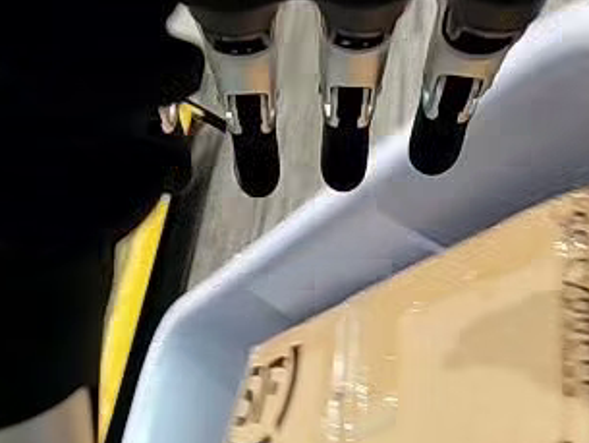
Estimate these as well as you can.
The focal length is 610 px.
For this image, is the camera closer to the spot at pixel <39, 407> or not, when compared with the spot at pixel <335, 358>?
Yes.
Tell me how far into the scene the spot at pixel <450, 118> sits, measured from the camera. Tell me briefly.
Looks like 149 mm.
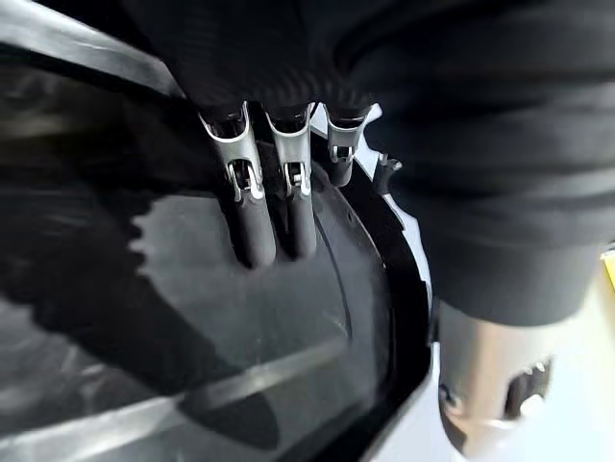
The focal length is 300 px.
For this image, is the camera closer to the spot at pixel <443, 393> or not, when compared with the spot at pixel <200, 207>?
Yes.
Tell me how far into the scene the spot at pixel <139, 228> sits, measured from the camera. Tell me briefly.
Looks like 109 mm.
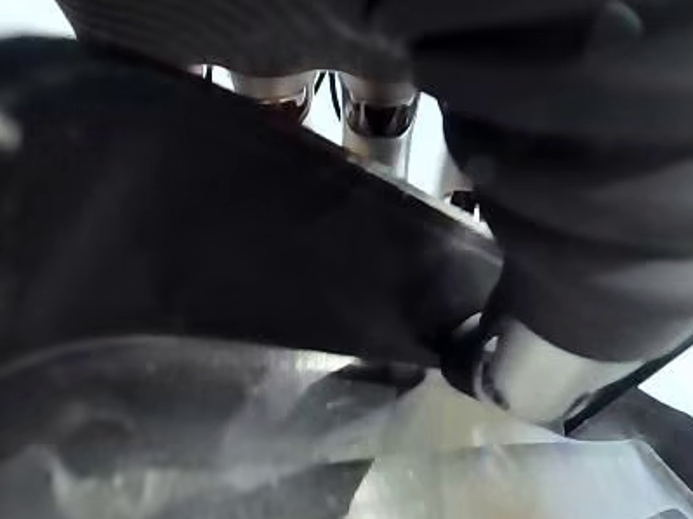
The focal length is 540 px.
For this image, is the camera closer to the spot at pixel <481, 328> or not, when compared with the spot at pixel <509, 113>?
No.
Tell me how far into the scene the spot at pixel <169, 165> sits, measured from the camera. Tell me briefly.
Looks like 141 mm.
